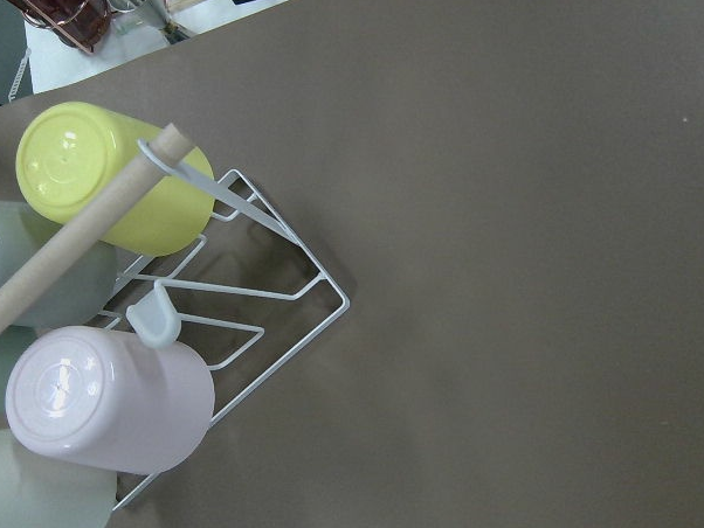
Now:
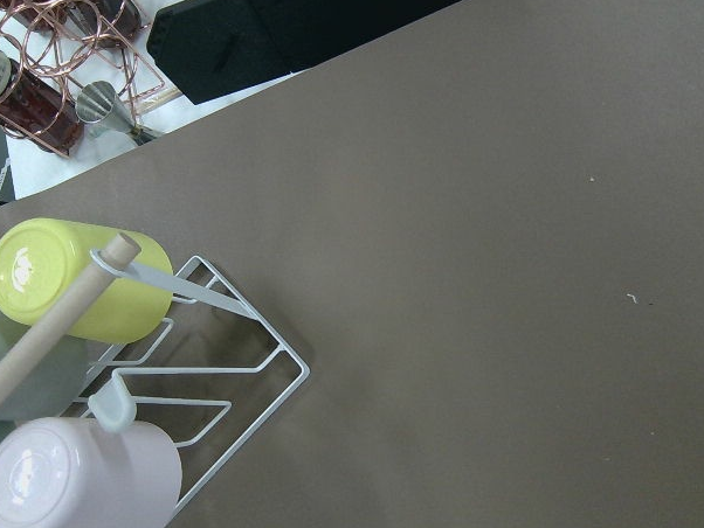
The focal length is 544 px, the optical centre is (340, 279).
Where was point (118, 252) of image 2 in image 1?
[170, 146]
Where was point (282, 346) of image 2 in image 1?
[323, 275]
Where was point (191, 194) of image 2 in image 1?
[231, 101]
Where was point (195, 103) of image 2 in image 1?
[236, 3]
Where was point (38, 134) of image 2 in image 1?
[61, 25]
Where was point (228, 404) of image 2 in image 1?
[261, 331]
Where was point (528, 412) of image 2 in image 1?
[584, 367]
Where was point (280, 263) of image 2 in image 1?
[325, 185]
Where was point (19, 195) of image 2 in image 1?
[37, 90]
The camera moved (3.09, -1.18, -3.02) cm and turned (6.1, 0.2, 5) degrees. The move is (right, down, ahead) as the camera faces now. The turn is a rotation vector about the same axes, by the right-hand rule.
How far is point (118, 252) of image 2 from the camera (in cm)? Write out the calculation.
Match in image 1: (170, 146)
Lens distortion: small
Without the rotation = (170, 146) rotated by (-6.1, -0.2, -5) degrees = (163, 221)
Disparity in x = 163 - 118 = 45 px
Pixels from centre = 163 - 340 = -177 px
Depth = (focal length × move right - pixels from centre × move ahead) / disparity = (544 × 3.09 - (-177) × (-3.02)) / 45 = (1680.96 - 534.54) / 45 = 1146.42 / 45 = 25.5 cm
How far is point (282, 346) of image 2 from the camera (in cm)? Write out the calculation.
Match in image 1: (323, 275)
Lens distortion: small
Without the rotation = (323, 275) rotated by (-6.1, -0.2, -5) degrees = (323, 335)
Disparity in x = 323 - 282 = 41 px
Pixels from centre = 323 - 340 = -17 px
Depth = (focal length × move right - pixels from centre × move ahead) / disparity = (544 × 3.09 - (-17) × (-3.02)) / 41 = (1680.96 - 51.34) / 41 = 1629.62 / 41 = 39.7 cm
